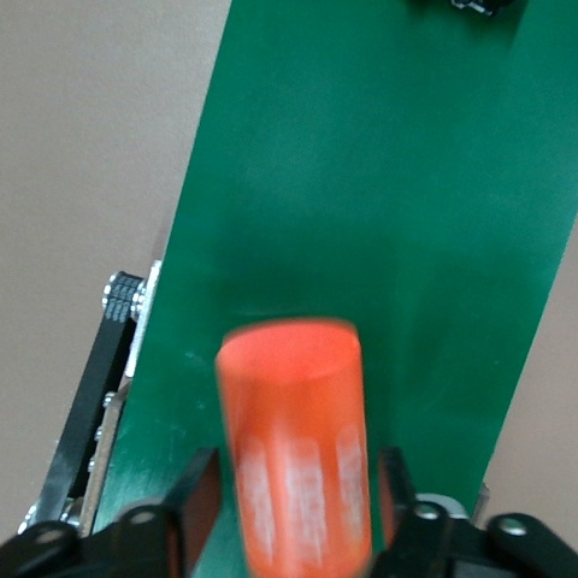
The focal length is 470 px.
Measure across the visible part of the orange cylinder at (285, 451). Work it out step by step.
True size ~ 4.2 cm
Endpoints: (230, 455), (367, 446)
Size in pixels = sqrt((367 - 230)**2 + (455 - 446)**2) = 137 px
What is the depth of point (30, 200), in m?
0.23
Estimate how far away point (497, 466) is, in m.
0.27
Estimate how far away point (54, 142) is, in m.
0.23
